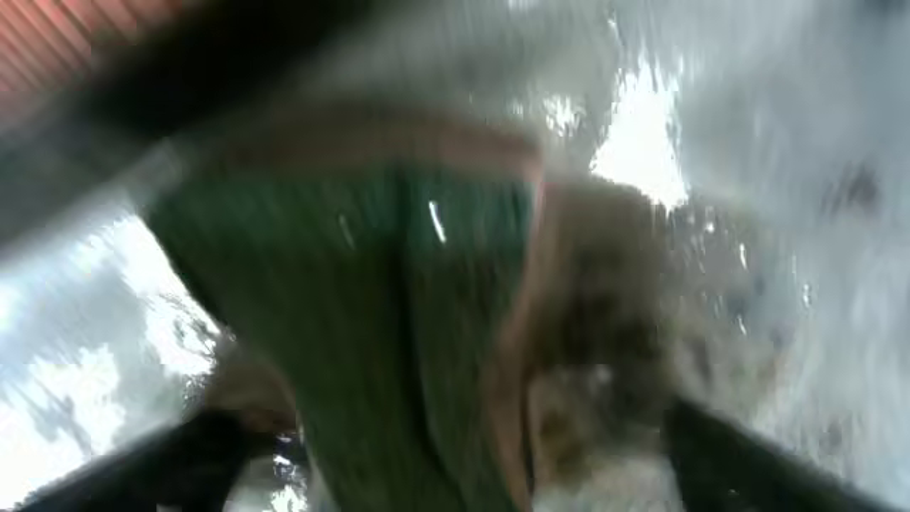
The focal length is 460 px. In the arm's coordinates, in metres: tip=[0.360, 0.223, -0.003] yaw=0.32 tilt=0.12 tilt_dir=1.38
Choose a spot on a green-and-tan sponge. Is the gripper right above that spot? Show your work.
Green-and-tan sponge: at (398, 313)
Where the gripper would land: (451, 420)
Error right in the image ~ -0.009 m
Error up in the image ~ 0.026 m
Image right, in the arm's axes = (cos(yaw), sin(yaw)) = (cos(0.32), sin(0.32)) = (0.949, 0.315)
Image up, in the arm's axes = (-sin(yaw), cos(yaw)) = (-0.315, 0.949)
Move = error right * image right + error up * image up = -0.009 * (0.949, 0.315) + 0.026 * (-0.315, 0.949) = (-0.017, 0.022) m
Target = tip + move = (0.360, 0.223) + (-0.017, 0.022) = (0.343, 0.245) m
Length of the move = sqrt((-0.017)**2 + 0.022**2) = 0.028 m
Lined up (within 0.02 m)? 0.028 >= 0.02, so no
